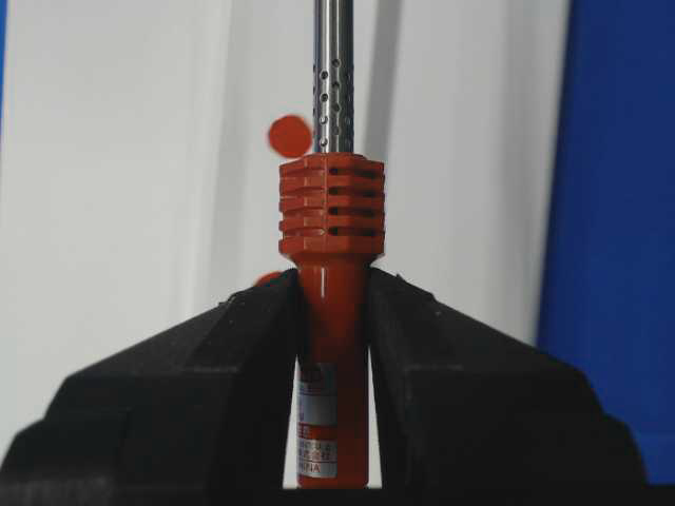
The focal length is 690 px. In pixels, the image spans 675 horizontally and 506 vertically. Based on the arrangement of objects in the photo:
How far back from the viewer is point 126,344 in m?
0.279

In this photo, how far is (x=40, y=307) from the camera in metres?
0.275

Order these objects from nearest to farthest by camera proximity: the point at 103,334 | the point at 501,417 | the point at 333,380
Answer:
the point at 501,417, the point at 333,380, the point at 103,334

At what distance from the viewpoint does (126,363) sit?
86 mm

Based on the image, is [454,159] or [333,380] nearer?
[333,380]

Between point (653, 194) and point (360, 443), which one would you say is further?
point (653, 194)

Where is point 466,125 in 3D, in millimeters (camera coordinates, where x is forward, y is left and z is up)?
(290, -56, 58)

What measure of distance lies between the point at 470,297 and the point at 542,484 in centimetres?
23.0

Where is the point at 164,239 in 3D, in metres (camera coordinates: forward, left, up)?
(0.278, 0.069, 0.009)

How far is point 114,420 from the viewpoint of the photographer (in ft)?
0.237

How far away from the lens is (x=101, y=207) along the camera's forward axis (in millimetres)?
275

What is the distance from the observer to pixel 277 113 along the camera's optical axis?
277 mm

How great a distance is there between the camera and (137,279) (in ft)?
0.912

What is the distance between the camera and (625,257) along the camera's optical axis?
30.4 cm

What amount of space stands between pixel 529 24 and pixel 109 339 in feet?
0.719

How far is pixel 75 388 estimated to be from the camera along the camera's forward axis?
0.079 m

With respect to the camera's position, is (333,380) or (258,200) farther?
(258,200)

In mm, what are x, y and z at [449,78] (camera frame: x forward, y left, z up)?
(288, -49, 77)

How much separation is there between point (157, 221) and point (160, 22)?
0.080m

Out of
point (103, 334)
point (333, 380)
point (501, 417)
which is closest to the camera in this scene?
point (501, 417)

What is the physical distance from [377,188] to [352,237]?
14 mm

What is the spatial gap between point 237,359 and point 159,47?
0.720 ft

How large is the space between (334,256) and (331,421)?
36 mm
